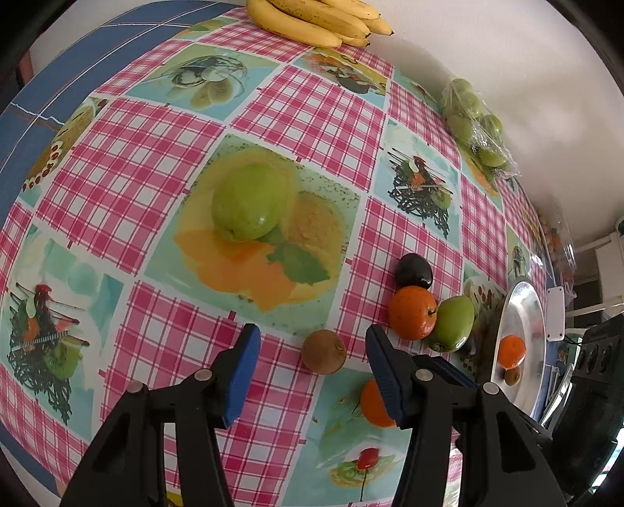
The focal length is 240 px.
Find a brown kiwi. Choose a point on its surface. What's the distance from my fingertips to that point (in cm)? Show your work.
Where the fingertips would meet: pixel (310, 330), depth ≈ 13.1 cm
Brown kiwi: pixel (323, 351), depth ≈ 11.9 cm
Forward = object depth − fingertip depth = 11.9 − 13.1 = -1.2 cm
Right of the fingertips ≈ 0.7 cm
Down from the fingertips ≈ 0.8 cm
Straight-line distance = √(forward² + right² + down²) = √((-1.2)² + 0.7² + 0.8²) = 1.6 cm
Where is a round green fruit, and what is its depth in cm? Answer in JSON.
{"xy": [249, 206], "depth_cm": 11.1}
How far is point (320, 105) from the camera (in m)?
0.186
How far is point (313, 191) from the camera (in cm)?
16.2
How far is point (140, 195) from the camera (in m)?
0.118
